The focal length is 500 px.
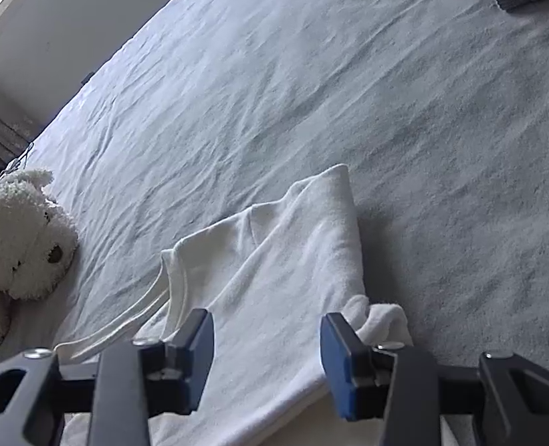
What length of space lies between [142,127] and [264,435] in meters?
0.529

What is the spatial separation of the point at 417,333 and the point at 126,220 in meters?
0.349

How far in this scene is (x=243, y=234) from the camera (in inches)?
12.05

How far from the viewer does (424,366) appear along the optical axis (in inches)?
3.51

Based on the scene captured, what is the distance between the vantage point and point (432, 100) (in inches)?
10.85

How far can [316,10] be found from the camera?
0.479 metres

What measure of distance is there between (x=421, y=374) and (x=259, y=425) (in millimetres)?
130

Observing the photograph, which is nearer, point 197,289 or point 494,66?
point 494,66

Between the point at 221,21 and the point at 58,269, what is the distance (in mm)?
459

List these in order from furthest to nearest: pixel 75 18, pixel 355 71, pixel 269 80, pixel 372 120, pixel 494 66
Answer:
1. pixel 75 18
2. pixel 269 80
3. pixel 355 71
4. pixel 372 120
5. pixel 494 66

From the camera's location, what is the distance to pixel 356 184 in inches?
10.97

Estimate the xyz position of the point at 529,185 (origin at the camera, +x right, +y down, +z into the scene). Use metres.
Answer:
(0.112, -0.015, 0.198)

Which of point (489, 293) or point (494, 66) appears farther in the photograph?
point (494, 66)

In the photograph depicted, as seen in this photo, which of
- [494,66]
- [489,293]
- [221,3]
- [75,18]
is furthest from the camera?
[75,18]

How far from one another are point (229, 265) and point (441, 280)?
14.6cm

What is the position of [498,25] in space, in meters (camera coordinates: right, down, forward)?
(0.141, -0.122, 0.271)

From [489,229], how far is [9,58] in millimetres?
2627

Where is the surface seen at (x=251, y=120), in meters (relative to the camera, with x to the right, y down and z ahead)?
(-0.019, -0.088, 0.422)

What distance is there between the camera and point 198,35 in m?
0.767

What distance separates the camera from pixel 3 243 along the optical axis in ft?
1.599

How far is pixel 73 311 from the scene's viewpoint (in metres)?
0.452

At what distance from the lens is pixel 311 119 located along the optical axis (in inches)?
14.06
